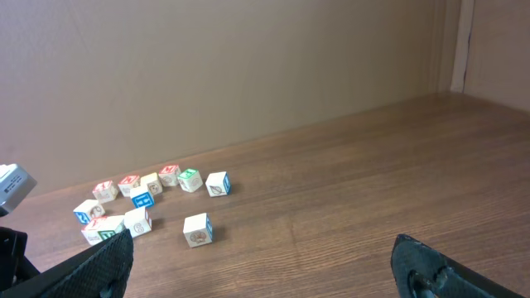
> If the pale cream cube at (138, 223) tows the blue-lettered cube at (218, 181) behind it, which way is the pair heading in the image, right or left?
Left
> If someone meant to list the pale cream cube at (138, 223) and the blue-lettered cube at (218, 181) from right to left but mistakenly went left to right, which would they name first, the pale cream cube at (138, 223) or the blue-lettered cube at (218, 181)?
The pale cream cube
